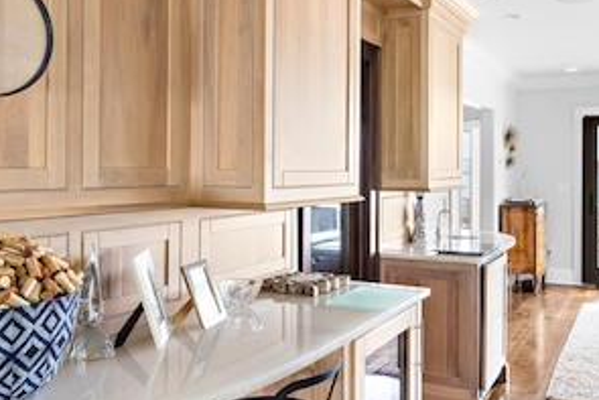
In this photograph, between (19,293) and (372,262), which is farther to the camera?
(372,262)

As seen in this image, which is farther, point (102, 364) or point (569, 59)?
point (569, 59)

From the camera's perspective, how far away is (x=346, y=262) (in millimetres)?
3408

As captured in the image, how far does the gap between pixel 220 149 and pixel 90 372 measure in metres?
0.78

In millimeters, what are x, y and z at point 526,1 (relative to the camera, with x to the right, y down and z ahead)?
(1462, -1277, 3639)

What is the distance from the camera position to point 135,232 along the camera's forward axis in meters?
1.94

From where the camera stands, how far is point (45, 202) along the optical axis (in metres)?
1.61

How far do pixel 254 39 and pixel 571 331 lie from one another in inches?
173

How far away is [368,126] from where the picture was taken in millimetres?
3435

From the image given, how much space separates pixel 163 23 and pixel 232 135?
1.37 ft

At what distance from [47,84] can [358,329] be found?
3.77 feet

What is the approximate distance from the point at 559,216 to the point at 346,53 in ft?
18.7

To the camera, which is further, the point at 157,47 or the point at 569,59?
the point at 569,59

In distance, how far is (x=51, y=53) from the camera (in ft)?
5.06

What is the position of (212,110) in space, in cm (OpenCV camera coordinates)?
(-28, -30, 201)

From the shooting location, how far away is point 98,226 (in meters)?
1.81

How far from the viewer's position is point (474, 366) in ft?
11.2

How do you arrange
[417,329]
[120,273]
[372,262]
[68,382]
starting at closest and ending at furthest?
[68,382], [120,273], [417,329], [372,262]

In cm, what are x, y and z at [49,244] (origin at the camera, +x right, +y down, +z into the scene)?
(-67, 12, 170)

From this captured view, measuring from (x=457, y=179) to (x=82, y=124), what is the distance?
8.96ft

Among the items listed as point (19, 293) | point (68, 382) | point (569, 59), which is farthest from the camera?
point (569, 59)

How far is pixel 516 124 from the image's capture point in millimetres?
7304

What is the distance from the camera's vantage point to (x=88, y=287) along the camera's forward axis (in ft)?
5.46
